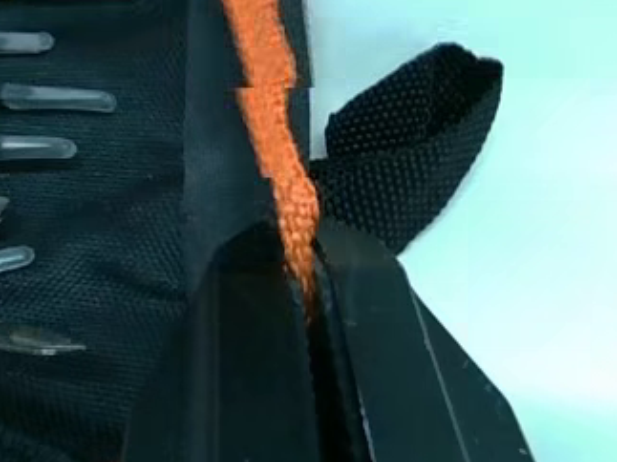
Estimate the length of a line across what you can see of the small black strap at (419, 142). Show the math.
Real size ≈ 2.2 cm
Edges: (348, 101), (469, 171)
Size in pixels = √((469 - 348)² + (171 - 101)²) = 140 px
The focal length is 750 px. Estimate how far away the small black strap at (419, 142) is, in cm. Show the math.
Depth = focal length × real size / size in pixels = 750 × 2.2 / 140 = 11.8 cm
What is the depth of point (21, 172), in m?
0.140
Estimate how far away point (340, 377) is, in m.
0.065
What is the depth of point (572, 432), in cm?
9.9
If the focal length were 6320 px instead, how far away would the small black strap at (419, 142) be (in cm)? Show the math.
Depth = focal length × real size / size in pixels = 6320 × 2.2 / 140 = 99.3 cm
